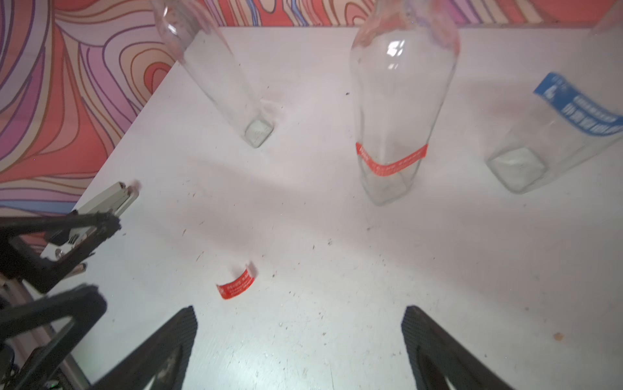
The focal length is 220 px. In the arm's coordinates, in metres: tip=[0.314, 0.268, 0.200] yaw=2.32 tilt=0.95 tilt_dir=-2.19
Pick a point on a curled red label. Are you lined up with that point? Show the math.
Curled red label: at (232, 289)
Spot straight below the gripper: (344, 313)
Gap right in the image ≈ -0.153 m
Gap up in the image ≈ 0.026 m
Image right, in the arm's axes = (cos(yaw), sin(yaw)) = (cos(2.32), sin(2.32)) = (-0.681, 0.732)
Image up, in the arm's axes = (-sin(yaw), cos(yaw)) = (-0.732, -0.681)
Move = gap right × image right + gap up × image up = -0.153 × (-0.681, 0.732) + 0.026 × (-0.732, -0.681) = (0.085, -0.130) m
Goal = tip + move = (0.314, 0.268) + (0.085, -0.130) = (0.399, 0.138) m
Distance to move = √(0.085² + (-0.130)²) = 0.155 m
Lined up (within 0.02 m)? 0.155 ≥ 0.02, so no
